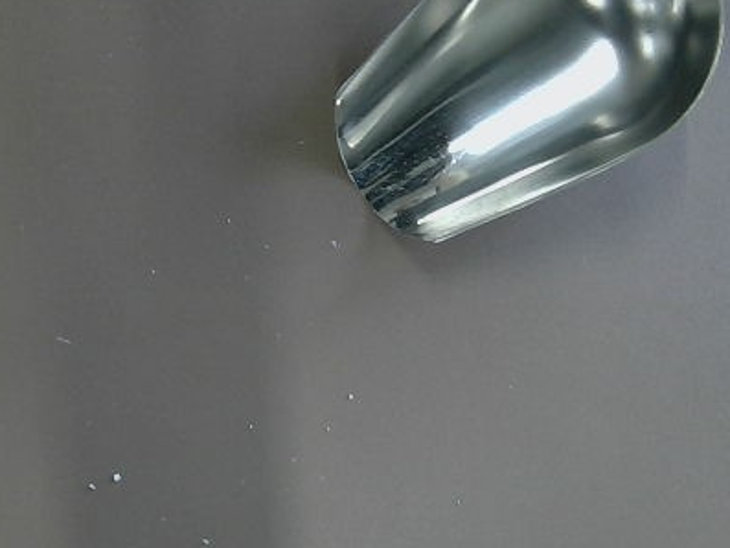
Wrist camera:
Operator: Please tell me the depth of the metal scoop near (x=545, y=56) as seen from the camera. Give it in centimeters. Roughly is fine. Write numbers in words.
Robot: thirty-two centimetres
Operator: the camera and the spot at pixel (x=48, y=181) less than 20 centimetres apart? True or false?
Robot: false
Operator: What's the z-distance of the spot at pixel (x=258, y=396) from the camera? Give it in centimeters. Roughly is fine. Write numbers in words.
Robot: thirty-five centimetres
Operator: How far does the camera sit from the spot at pixel (x=429, y=72)? Give it in centimeters. Roughly is fine. Write numbers in words.
Robot: thirty-two centimetres
Operator: does the spot at pixel (x=131, y=390) sit further than 85 centimetres away from the lens
True or false?
Robot: false
Operator: Taking depth into account, what's the distance between the metal scoop near (x=545, y=56) and the spot at pixel (x=188, y=70)? Give it in centimeters. Roughly is fine. Write numbers in words.
Robot: fourteen centimetres
Operator: What's the distance to the spot at pixel (x=238, y=30) from the camera position? Give it in centimeters. Roughly is fine. Write numbers in words.
Robot: thirty-five centimetres
Operator: The spot at pixel (x=258, y=396) and the spot at pixel (x=48, y=181): distance? Give it in centimeters. Roughly is fine. Write numbers in words.
Robot: twelve centimetres
